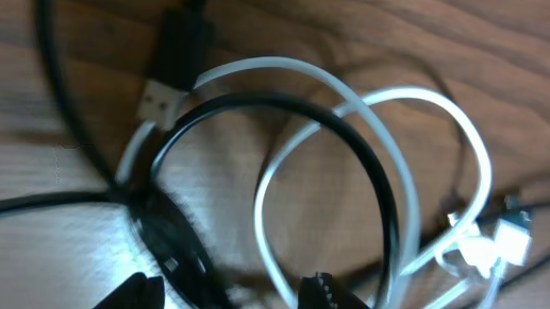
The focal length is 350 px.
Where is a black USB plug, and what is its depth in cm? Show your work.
Pixel: (185, 32)
Edge pixels: (157, 46), (205, 60)
Apparent span = √((205 - 157)² + (60 - 46)²) = 50 px
Real span ≈ 1.5 cm
Distance from the camera = focal length · real span / apparent span = 350 · 1.5 / 50 = 10.5 cm
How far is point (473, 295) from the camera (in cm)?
17.5
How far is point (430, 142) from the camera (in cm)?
13.6
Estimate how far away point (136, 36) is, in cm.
10.1
